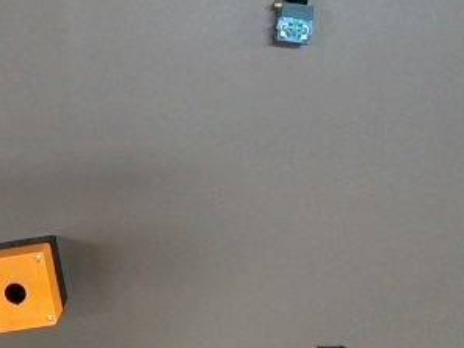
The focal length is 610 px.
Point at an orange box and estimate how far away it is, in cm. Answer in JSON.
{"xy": [19, 276], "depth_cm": 60.7}
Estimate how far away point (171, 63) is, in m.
0.638
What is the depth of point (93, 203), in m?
0.659
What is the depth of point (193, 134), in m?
0.647
